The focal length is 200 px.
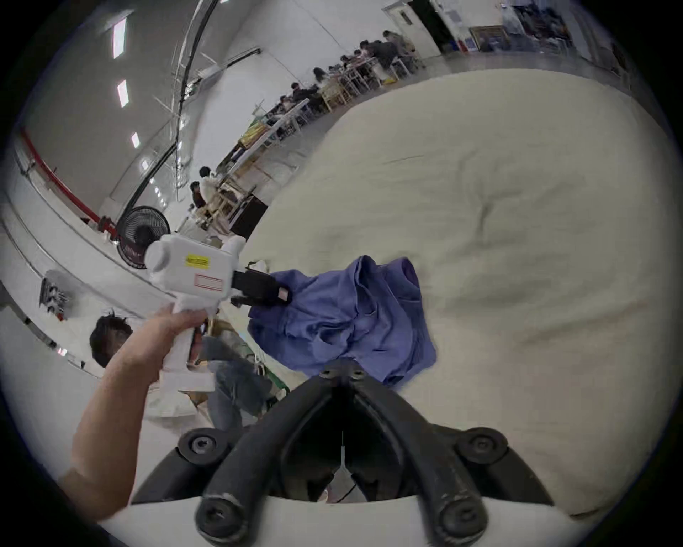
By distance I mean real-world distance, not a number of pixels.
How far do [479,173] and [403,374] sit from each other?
36.5cm

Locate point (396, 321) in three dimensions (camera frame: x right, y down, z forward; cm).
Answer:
(6.9, 6.0, 24.1)

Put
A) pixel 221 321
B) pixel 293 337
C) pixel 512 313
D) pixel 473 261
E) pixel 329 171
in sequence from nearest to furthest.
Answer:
pixel 512 313 → pixel 473 261 → pixel 293 337 → pixel 329 171 → pixel 221 321

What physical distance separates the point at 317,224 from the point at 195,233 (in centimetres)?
395.1

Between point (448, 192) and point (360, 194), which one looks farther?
point (360, 194)

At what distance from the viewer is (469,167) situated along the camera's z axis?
30.9 cm

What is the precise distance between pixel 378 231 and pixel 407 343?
0.226 metres

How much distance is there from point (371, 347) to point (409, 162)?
0.425m

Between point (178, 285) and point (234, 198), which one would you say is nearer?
point (178, 285)

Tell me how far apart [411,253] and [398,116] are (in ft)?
2.158

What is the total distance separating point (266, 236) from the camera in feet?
2.337

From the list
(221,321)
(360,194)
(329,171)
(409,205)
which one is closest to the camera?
(409,205)

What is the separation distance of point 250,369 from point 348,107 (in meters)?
4.999

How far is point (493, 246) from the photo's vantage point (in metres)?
0.228

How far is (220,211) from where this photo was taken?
3.159 m

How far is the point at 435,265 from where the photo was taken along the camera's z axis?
27.4 cm

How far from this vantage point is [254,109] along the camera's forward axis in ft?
24.164

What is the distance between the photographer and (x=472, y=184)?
0.290 metres

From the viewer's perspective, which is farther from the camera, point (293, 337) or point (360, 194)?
point (360, 194)

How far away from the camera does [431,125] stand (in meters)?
0.451

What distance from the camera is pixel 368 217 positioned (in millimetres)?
414

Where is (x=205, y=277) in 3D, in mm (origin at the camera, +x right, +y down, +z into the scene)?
(-165, 5, 209)

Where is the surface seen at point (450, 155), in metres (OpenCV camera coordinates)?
(0.241, -0.260, 0.353)
